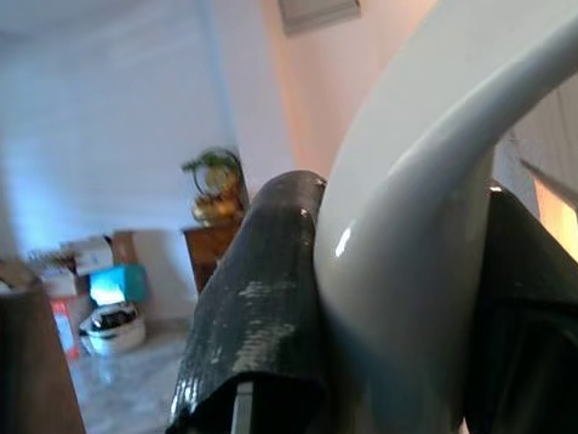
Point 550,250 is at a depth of 6.6 centimetres.
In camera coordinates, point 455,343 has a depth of 6.2 centimetres.
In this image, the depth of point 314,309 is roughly 6.0 centimetres.
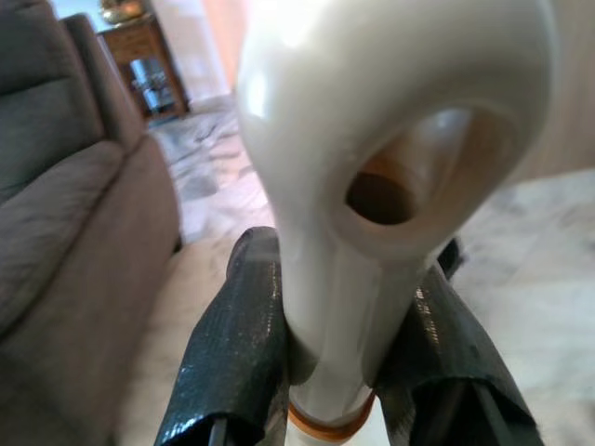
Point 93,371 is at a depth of 84.9 centimetres.
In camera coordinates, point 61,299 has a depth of 81.7 centimetres.
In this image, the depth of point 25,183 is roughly 102.7 centimetres.
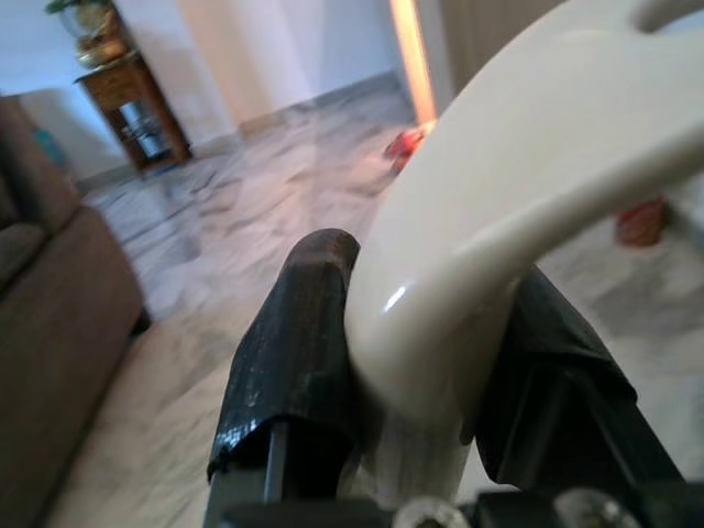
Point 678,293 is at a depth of 95.8 centimetres.
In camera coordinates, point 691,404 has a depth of 82.3 centimetres.
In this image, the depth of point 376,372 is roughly 6.1 centimetres.
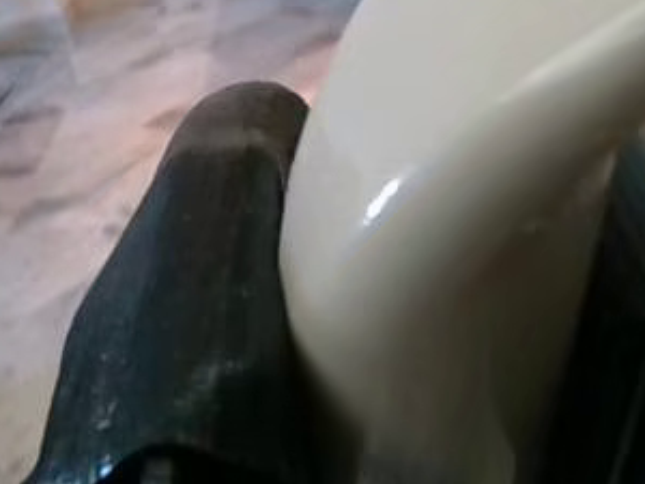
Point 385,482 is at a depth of 7.1 centimetres.
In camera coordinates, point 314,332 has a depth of 6.4 centimetres.
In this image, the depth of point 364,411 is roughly 6.6 centimetres.
